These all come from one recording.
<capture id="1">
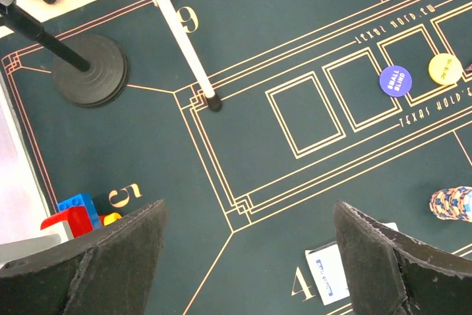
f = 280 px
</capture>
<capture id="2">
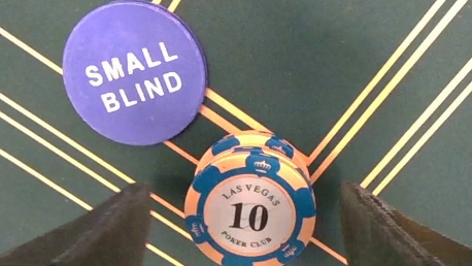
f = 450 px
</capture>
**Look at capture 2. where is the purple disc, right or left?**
Left

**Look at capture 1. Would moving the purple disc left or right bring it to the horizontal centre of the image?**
Left

